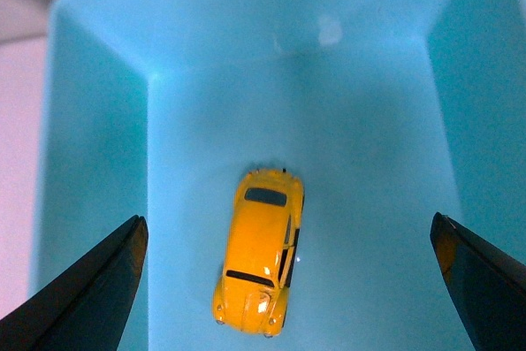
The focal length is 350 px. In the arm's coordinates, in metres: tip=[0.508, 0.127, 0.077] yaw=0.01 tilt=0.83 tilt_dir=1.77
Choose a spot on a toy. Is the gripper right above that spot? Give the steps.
Toy: at (260, 262)
Going straight down, the gripper lands at: (302, 235)
Gap right in the image ~ -0.023 m
Gap up in the image ~ -0.016 m
Image right, in the arm's axes = (cos(yaw), sin(yaw)) = (cos(0.01), sin(0.01)) = (1.000, 0.010)
Image up, in the arm's axes = (-sin(yaw), cos(yaw)) = (-0.010, 1.000)
Move = gap right * image right + gap up * image up = -0.023 * (1.000, 0.010) + (-0.016) * (-0.010, 1.000) = (-0.023, -0.016) m
New position = tip + move = (0.508, 0.127) + (-0.023, -0.016) = (0.485, 0.111) m
Distance to move = sqrt((-0.023)**2 + (-0.016)**2) = 0.028 m
Lined up (within 0.02 m)? 0.028 >= 0.02, so no
